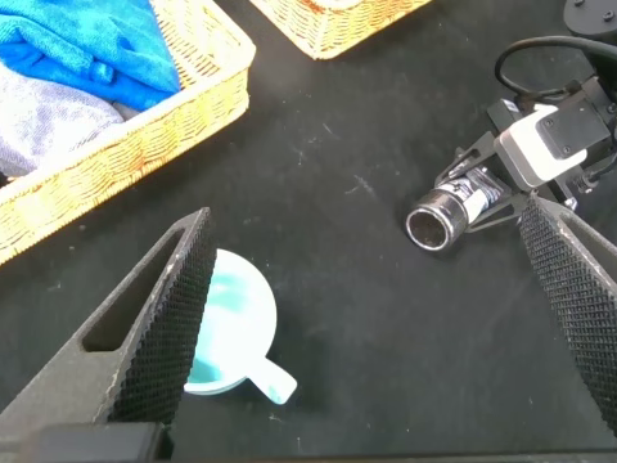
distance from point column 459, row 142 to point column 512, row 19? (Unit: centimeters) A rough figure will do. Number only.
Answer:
25
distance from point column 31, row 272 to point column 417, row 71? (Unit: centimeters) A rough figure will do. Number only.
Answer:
42
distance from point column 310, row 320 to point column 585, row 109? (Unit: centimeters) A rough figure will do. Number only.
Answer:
26
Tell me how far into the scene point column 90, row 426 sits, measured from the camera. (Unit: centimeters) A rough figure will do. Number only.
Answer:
6
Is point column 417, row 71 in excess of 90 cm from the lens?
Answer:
No.
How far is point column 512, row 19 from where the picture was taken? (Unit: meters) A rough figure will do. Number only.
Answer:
0.55
